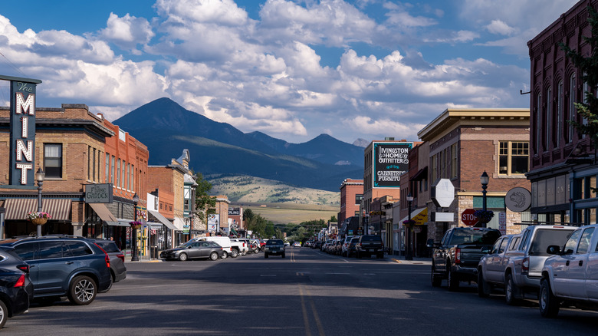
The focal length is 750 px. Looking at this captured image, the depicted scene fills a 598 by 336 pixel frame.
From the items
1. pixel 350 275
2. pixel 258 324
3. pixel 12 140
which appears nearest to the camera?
pixel 258 324

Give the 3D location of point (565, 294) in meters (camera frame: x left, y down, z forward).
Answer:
(-5.23, 2.49, 14.77)

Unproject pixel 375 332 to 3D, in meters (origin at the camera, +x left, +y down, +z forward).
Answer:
(-1.31, 2.81, 12.88)

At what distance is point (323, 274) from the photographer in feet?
107

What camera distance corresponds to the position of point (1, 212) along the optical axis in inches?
1757

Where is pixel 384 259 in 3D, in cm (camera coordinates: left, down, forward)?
(-671, 719, 5909)

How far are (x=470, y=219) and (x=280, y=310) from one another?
21.1 m

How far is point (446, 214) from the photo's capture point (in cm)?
4644

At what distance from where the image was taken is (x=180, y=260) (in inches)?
2154

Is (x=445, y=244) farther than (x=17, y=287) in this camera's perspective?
Yes

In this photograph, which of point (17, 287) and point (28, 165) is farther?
point (28, 165)

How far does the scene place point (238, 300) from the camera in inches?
757

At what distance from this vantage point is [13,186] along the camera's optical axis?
130ft

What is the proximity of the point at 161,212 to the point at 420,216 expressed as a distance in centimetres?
2847

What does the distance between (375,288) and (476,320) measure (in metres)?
9.24

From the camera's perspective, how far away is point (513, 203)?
34.8 metres

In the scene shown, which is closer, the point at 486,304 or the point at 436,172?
the point at 486,304

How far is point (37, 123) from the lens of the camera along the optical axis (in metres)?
45.8

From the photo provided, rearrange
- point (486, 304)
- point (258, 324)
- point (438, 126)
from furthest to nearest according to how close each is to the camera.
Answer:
point (438, 126) > point (486, 304) > point (258, 324)

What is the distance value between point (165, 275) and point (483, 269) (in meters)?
15.9

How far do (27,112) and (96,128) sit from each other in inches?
341

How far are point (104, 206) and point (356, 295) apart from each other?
32.2m

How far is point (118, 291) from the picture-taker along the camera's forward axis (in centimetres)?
2339
